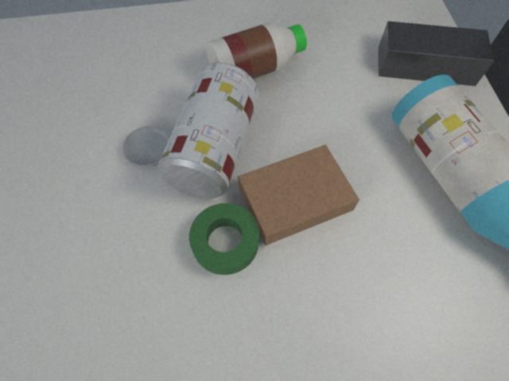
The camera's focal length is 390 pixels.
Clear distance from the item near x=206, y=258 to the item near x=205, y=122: 0.7 cm
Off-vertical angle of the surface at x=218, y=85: 89 deg
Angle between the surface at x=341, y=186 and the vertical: 90 deg
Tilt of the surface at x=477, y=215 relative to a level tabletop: 81 deg
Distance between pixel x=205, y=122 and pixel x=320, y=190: 12.1 cm
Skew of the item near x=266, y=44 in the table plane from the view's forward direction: 65 deg
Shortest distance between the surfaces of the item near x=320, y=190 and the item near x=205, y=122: 0.6 cm
